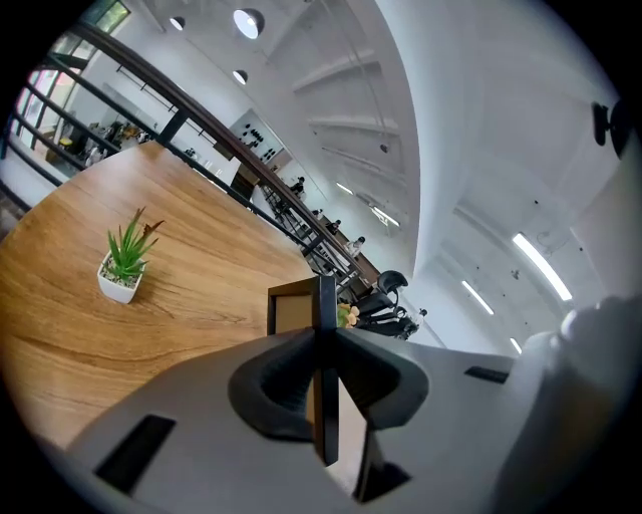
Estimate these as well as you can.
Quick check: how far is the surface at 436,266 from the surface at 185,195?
About 603.5 centimetres.
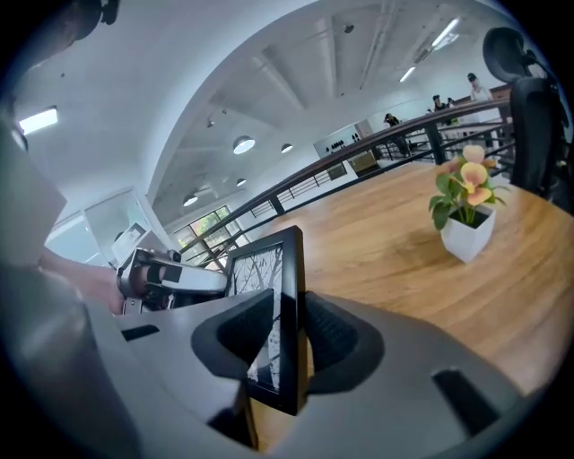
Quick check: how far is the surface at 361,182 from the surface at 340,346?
About 82.0 centimetres.
